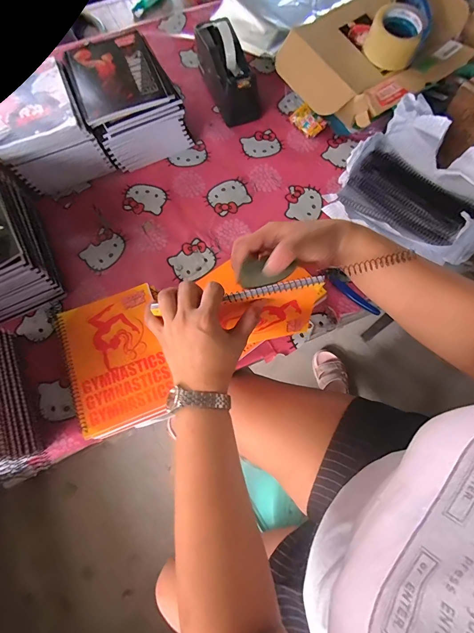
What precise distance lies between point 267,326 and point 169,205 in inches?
13.04

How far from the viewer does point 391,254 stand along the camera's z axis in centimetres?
35.2

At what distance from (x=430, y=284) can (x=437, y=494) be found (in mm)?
212

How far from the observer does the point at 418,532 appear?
21.7 cm

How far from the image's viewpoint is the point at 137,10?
1379 millimetres

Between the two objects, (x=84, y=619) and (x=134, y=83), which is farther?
(x=84, y=619)

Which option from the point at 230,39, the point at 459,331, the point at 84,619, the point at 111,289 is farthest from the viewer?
the point at 84,619

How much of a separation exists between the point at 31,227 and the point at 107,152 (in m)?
0.20

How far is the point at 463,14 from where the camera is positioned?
2.125ft

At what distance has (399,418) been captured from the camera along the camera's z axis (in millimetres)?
502

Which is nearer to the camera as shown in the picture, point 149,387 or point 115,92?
point 149,387

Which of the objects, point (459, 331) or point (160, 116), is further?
point (160, 116)

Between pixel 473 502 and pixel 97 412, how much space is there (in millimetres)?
428

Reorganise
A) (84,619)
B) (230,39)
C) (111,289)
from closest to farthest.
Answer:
(111,289) → (230,39) → (84,619)

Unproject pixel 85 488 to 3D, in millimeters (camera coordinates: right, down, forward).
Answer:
(-507, 574, 1055)

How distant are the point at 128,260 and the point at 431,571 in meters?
0.56

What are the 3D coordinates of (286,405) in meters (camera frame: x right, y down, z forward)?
(0.072, 0.130, 0.462)

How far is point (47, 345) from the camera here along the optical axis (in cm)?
51.5

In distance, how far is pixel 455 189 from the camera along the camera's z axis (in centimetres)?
56.5

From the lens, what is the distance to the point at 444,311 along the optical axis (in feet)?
1.14

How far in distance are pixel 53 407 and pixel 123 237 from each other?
314 millimetres

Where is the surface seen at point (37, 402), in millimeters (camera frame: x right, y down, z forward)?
(-303, 131, 481)

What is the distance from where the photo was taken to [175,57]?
0.76m
